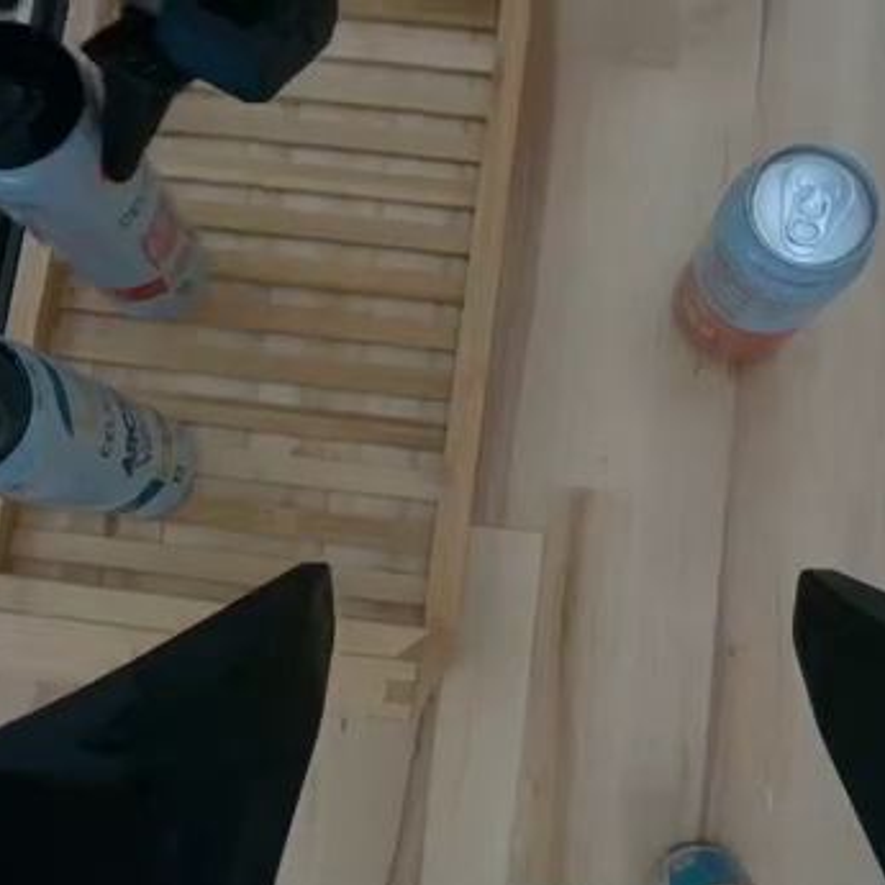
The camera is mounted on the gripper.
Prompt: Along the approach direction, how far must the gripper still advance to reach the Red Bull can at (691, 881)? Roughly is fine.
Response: 0.19 metres.

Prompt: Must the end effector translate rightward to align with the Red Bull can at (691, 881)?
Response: Yes.

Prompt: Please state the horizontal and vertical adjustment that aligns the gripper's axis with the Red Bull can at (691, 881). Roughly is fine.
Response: Right: 0.07 metres, down: 0.24 metres.

